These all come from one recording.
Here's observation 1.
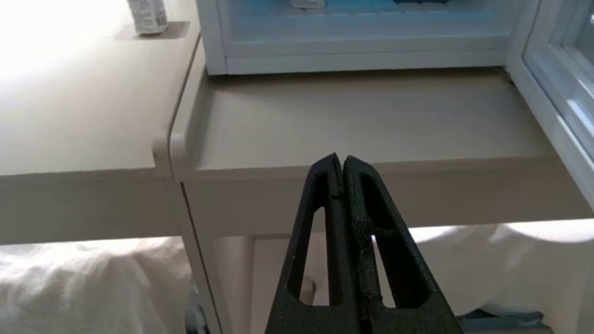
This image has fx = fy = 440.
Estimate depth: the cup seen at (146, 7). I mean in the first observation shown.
~630 millimetres
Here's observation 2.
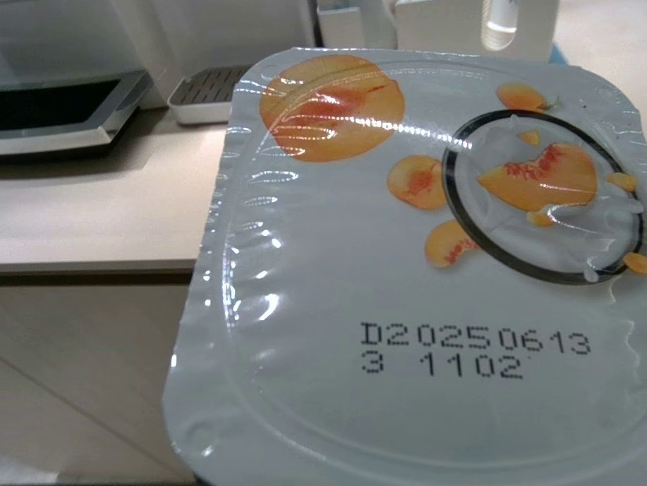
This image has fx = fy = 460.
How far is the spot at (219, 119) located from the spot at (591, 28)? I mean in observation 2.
~525 millimetres
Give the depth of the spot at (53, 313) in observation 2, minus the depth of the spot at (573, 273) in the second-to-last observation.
-121 millimetres
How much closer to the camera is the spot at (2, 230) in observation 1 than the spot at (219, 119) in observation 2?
136 millimetres
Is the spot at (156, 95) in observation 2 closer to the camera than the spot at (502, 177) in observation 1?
no
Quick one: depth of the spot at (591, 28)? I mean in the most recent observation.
~611 millimetres
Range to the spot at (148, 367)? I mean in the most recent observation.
~635 millimetres
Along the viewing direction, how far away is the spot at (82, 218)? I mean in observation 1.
~456 millimetres
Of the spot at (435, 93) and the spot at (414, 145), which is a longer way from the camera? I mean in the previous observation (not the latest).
the spot at (435, 93)
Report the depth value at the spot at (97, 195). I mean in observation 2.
~549 millimetres
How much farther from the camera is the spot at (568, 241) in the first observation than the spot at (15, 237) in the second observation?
132 millimetres
